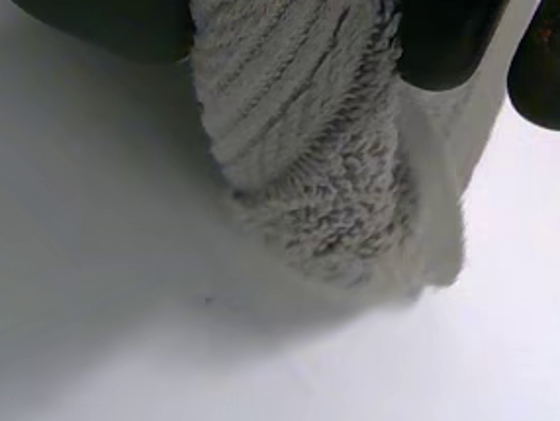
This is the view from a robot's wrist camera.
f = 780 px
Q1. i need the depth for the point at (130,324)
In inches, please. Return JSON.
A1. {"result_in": 6.9}

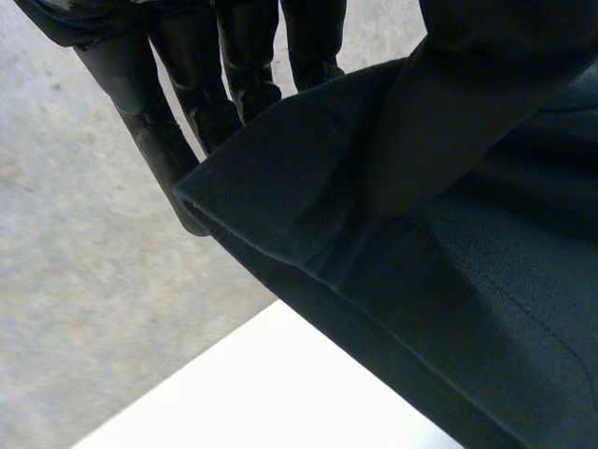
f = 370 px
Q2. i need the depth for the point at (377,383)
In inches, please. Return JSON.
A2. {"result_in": 15.0}

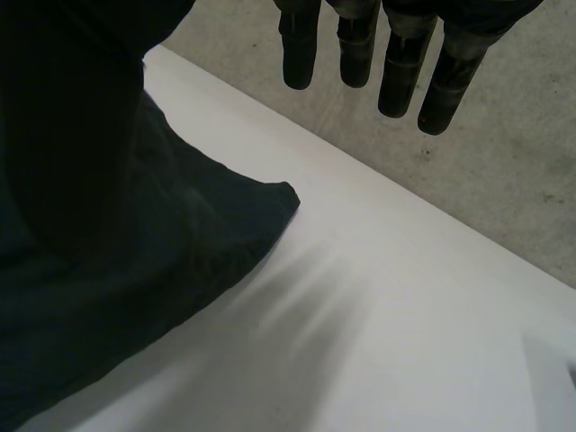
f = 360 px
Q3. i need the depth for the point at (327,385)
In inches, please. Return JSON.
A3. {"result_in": 8.4}

